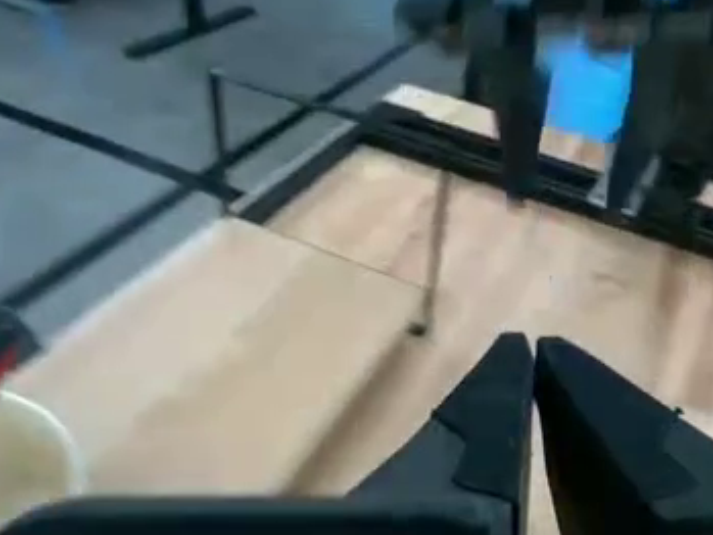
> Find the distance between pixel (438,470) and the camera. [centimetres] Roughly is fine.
6 cm.
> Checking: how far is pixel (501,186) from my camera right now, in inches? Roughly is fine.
32 in.
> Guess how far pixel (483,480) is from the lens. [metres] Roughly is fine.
0.06 m.
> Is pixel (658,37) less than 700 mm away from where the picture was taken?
Yep.
